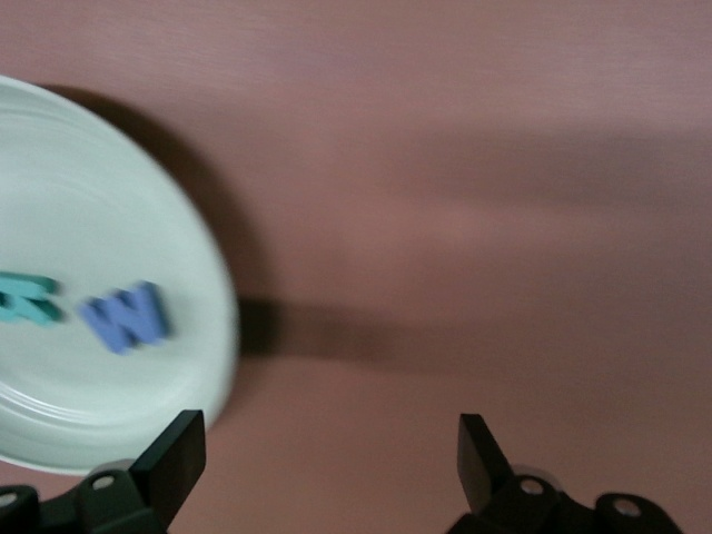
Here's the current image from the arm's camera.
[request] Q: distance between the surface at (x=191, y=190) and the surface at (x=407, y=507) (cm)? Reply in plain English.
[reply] About 22.3 centimeters, straight-line.
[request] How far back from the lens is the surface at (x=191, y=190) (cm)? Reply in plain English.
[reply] Roughly 20.1 centimeters from the viewpoint.
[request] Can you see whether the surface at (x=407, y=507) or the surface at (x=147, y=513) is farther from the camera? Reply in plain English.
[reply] The surface at (x=407, y=507), by depth.
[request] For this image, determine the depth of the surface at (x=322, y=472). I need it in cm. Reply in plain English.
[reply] It's roughly 25.8 centimeters from the lens.
